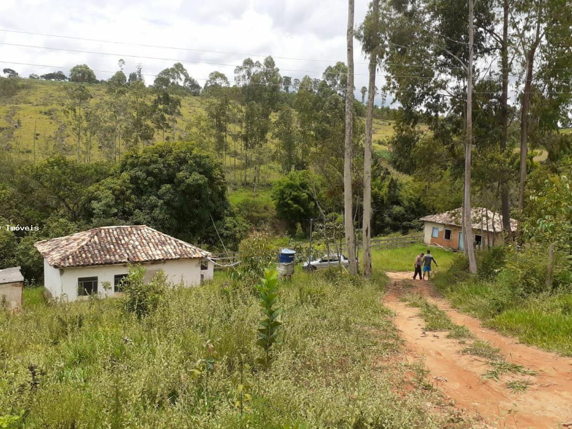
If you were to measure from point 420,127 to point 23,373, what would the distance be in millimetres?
17959

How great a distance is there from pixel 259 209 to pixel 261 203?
4.25ft

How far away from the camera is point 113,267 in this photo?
18.8 metres

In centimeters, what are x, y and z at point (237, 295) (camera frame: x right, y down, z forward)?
(-97, 163, 830)

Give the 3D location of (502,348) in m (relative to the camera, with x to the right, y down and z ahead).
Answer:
(3.72, 2.30, 6.94)

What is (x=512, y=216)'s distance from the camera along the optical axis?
73.1 ft

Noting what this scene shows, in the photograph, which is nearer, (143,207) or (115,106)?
(143,207)

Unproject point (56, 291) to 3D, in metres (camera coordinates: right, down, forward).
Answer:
(-10.03, 3.35, 18.18)

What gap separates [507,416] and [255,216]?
36.4 m

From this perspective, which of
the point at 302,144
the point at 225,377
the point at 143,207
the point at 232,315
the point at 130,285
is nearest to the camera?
the point at 225,377

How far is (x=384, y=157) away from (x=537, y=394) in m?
27.0

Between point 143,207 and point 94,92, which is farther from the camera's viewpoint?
point 94,92

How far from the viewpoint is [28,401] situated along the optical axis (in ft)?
12.1

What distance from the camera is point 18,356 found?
486 cm

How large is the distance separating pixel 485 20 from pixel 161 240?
17.6 metres

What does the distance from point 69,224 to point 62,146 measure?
2787cm

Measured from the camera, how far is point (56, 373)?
447cm

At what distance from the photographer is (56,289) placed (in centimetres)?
1829

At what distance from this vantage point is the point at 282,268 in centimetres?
1752

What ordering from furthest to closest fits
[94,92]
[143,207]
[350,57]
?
[94,92]
[143,207]
[350,57]

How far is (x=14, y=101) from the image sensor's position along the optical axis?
67.5 meters

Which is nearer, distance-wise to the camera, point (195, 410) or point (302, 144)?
point (195, 410)

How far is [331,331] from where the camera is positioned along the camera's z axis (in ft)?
22.5
